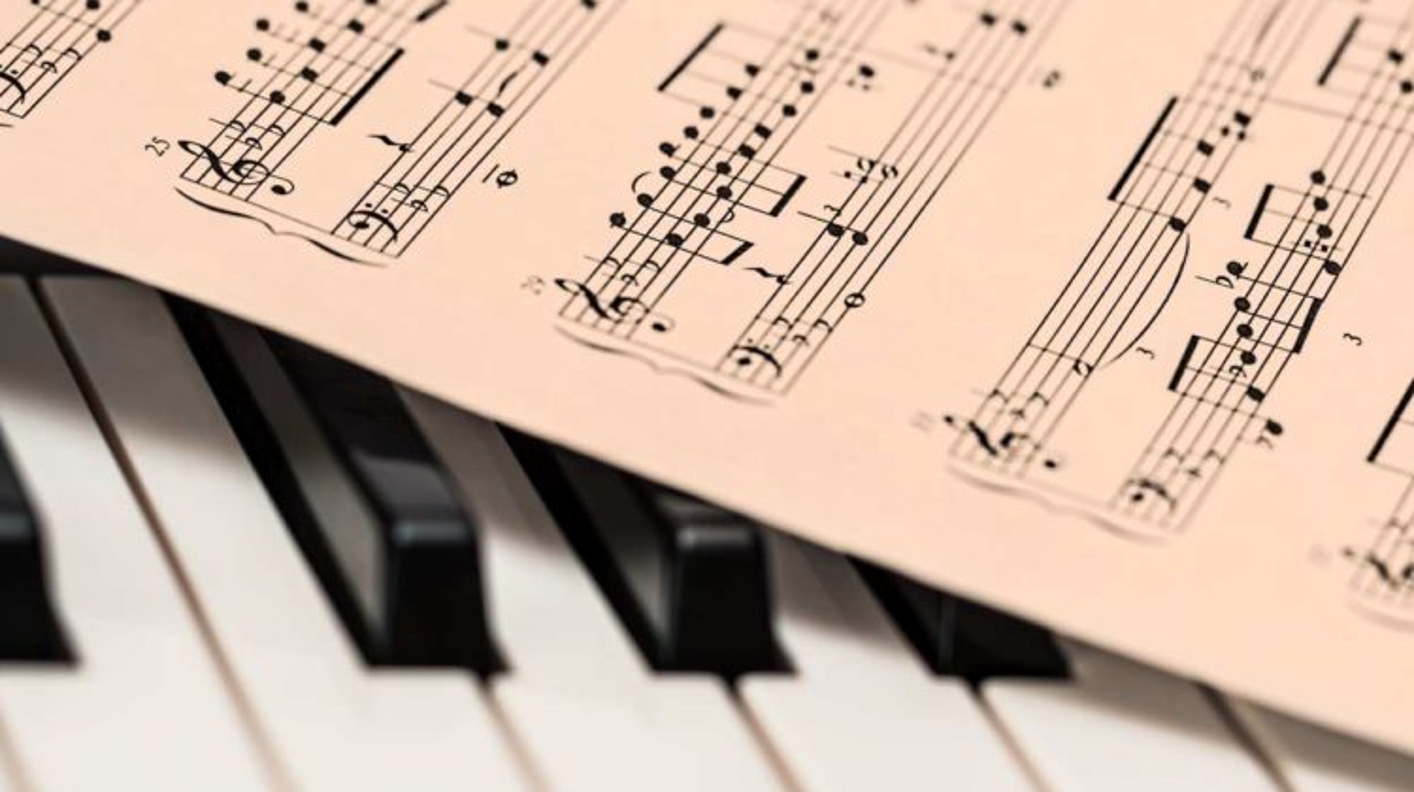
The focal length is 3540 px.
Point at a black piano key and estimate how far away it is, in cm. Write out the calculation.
Position in the image: (389, 481)
Endpoints: (174, 300), (479, 670)
Span in pixels = √((479 − 174)² + (670 − 300)²) = 480 px
True span ≈ 4.2 cm
Distance = focal length × true span ÷ span in pixels = 3540 × 4.2 ÷ 480 = 31.0 cm
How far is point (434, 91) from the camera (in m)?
0.348
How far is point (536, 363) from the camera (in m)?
0.319
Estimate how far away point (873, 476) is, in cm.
31.4
